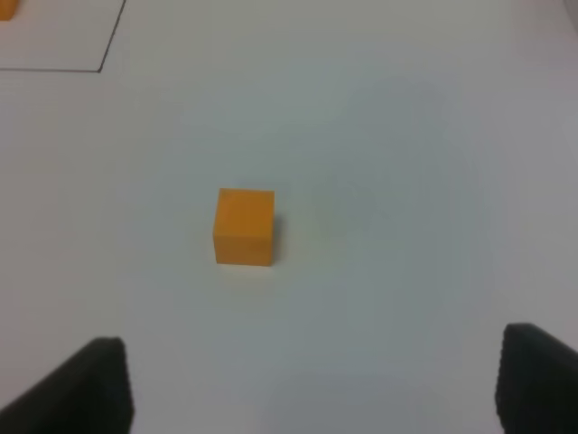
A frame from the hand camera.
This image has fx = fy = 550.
> What's the depth to the spot at pixel x=49, y=279?
15 inches
> What's the depth to the spot at pixel x=177, y=275?
16 inches
> What's the depth to the spot at pixel x=82, y=397?
4 inches
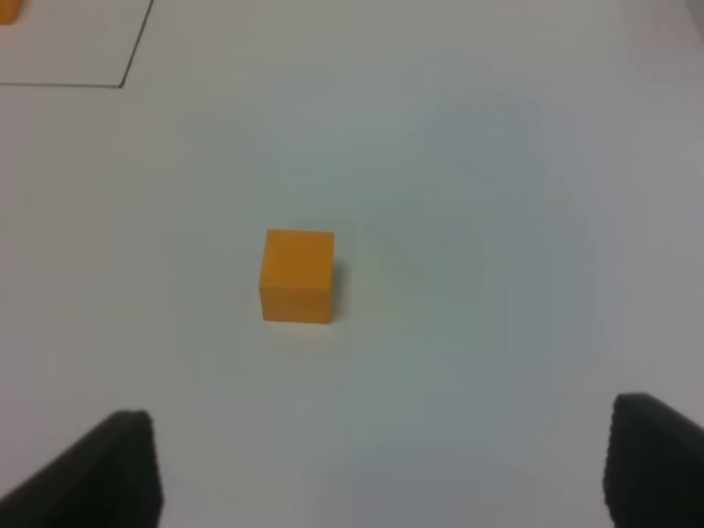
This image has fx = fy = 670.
> What's the depth to the spot at pixel x=80, y=430?
14 inches
> What's the depth to the spot at pixel x=405, y=212?
18 inches
> What's the depth to the spot at pixel x=254, y=409?
14 inches
